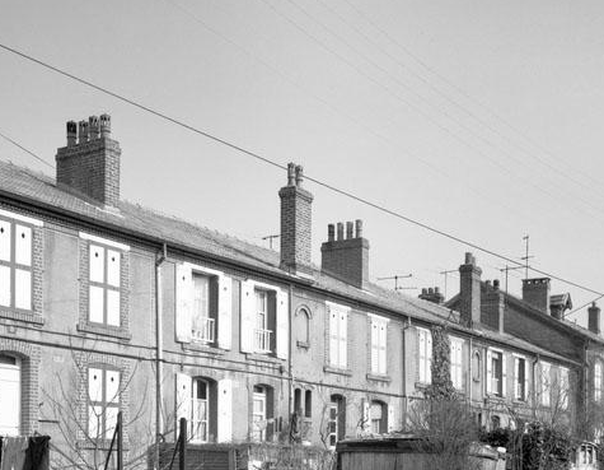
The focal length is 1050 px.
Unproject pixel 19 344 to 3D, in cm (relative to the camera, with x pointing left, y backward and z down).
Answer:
(619, -2263, 240)

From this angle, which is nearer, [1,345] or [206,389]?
[1,345]

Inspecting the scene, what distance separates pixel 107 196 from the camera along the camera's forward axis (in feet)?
91.5

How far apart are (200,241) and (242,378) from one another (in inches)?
173

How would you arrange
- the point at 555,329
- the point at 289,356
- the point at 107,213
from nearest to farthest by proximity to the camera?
the point at 107,213 < the point at 289,356 < the point at 555,329

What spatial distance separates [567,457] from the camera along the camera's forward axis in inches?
1160

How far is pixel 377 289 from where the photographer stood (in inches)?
1706

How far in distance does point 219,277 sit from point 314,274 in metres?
7.67

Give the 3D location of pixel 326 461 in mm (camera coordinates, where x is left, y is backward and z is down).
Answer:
(-646, -28184, 6085)

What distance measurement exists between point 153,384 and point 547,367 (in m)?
33.0

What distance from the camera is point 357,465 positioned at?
2624cm

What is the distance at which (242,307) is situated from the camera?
30.6 metres

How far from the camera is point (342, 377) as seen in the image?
35.4m

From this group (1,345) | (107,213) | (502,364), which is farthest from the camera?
(502,364)

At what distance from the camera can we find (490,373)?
158ft

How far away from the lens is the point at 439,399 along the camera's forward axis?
25.5 m

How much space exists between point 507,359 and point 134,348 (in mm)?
28013

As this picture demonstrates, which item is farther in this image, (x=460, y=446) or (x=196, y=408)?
(x=196, y=408)

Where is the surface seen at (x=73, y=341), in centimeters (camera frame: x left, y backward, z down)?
(534, -2416, 250)

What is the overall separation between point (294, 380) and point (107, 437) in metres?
8.95

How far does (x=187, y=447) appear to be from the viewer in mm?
24939

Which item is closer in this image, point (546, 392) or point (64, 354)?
point (64, 354)

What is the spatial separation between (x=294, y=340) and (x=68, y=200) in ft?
32.4
